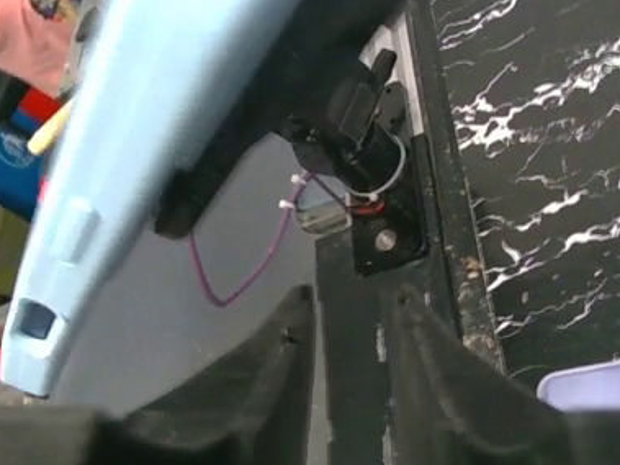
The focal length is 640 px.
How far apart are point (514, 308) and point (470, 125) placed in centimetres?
18.0

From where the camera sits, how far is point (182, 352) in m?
0.66

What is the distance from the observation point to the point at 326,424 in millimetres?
518

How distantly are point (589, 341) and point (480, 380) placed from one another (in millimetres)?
371

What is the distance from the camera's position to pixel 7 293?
230.7cm

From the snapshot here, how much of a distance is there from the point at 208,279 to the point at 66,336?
56.8 centimetres

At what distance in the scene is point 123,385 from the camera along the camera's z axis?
0.69 meters

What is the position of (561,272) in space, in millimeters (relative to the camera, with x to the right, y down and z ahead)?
(182, 29, 451)

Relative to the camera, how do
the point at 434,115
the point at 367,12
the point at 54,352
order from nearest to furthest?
1. the point at 367,12
2. the point at 54,352
3. the point at 434,115

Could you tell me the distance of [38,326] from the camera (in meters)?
0.12

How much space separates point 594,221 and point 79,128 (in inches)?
17.47

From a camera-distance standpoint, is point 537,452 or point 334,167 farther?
point 334,167

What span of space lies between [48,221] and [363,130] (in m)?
0.43

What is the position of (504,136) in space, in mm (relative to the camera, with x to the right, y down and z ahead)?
(166, -81, 532)

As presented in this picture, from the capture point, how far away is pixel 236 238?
2.235ft

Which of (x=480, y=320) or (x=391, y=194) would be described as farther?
(x=391, y=194)

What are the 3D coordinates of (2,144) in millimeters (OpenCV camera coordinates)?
(-1054, -303, 2273)

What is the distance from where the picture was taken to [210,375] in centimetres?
9.4

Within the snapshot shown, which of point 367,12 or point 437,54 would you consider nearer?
point 367,12

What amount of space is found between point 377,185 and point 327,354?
0.499 ft

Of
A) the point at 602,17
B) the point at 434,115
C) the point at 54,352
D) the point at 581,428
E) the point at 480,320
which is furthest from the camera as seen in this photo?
the point at 434,115

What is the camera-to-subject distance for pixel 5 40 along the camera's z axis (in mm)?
1310

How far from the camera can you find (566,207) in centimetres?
47.0
